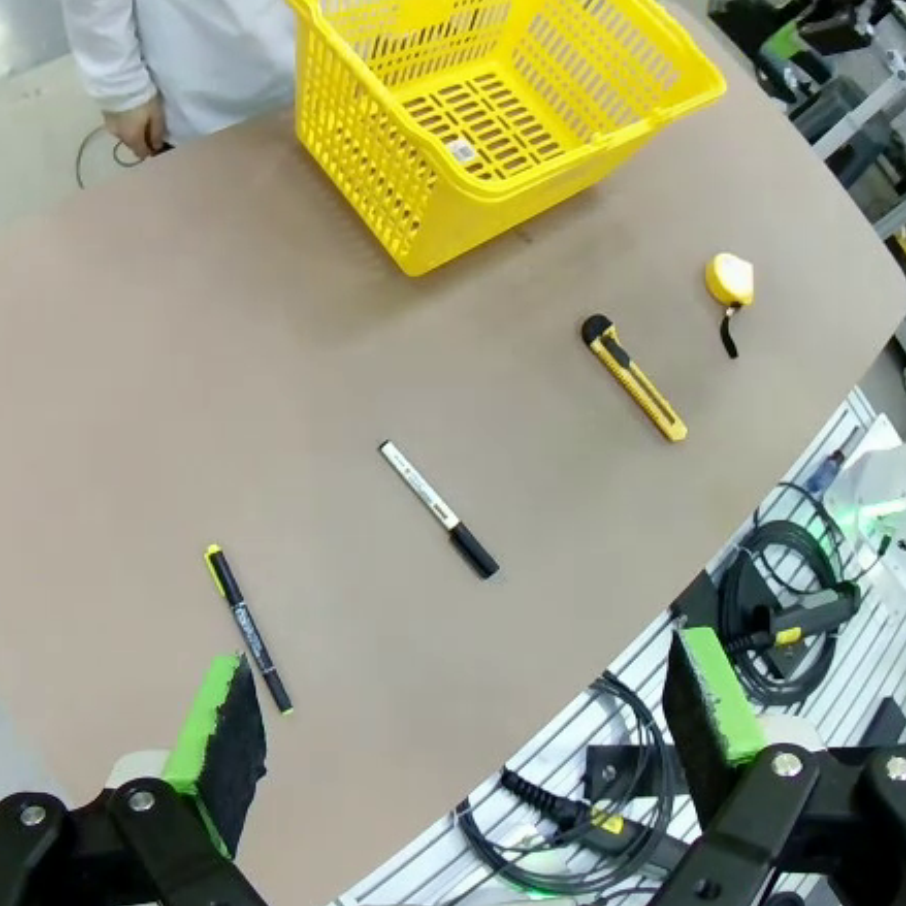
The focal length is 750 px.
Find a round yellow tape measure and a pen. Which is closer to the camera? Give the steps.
Round yellow tape measure: at (727, 275), depth ≈ 75.6 cm
Pen: at (461, 535), depth ≈ 58.8 cm
Depths: 58.8 < 75.6
Answer: pen
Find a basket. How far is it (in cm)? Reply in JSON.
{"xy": [488, 69], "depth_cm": 76.9}
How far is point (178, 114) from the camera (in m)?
0.83
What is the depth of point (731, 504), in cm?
68.8
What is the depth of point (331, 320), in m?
0.62
